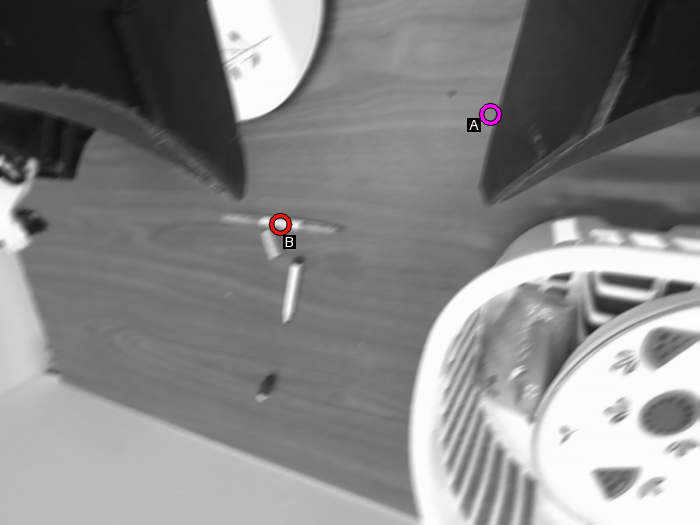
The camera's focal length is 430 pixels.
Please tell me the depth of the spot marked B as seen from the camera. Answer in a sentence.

The estimated depth of the spot marked B from the camera is 449mm.

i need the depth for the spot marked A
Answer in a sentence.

Along the camera's viewing axis, the spot marked A is 335mm out.

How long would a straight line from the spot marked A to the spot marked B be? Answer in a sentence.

In the real scene, the spot marked A and the spot marked B are separated by 229mm, point to point.

